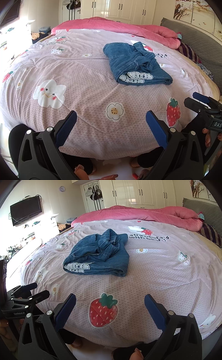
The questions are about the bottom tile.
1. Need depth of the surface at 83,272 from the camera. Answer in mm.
215
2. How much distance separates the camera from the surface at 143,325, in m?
0.115
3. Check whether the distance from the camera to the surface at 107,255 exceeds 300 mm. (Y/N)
N
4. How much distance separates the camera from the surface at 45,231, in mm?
1143
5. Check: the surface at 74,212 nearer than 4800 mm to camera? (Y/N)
Y
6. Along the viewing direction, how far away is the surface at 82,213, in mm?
2654
